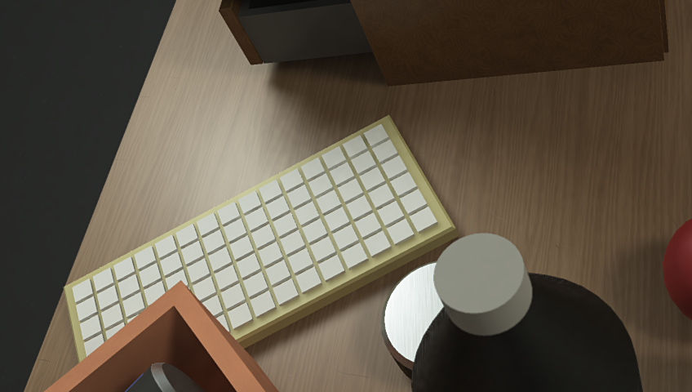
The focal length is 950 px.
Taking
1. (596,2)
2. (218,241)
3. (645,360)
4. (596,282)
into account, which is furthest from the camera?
(218,241)

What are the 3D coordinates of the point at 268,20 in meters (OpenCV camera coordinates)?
(-0.065, -0.147, 0.798)

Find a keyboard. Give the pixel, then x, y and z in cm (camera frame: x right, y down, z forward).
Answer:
(278,243), at (-5.2, 3.7, 72.8)

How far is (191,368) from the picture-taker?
634 millimetres

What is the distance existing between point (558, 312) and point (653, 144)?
392 millimetres

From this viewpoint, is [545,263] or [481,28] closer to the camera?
[545,263]

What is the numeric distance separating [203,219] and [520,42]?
0.29 meters

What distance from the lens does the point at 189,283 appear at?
2.407 ft

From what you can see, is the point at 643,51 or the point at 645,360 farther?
the point at 643,51

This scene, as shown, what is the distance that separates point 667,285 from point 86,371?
0.36 metres

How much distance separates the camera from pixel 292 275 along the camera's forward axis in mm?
706

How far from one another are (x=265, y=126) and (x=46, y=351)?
0.26 m

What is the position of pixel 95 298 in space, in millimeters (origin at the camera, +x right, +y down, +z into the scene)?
(-199, 81, 755)

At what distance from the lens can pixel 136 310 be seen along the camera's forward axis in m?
0.73

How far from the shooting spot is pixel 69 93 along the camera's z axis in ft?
8.05

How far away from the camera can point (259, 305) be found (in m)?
0.70

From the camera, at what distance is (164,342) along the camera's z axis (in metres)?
0.60

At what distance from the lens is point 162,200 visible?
0.81 meters
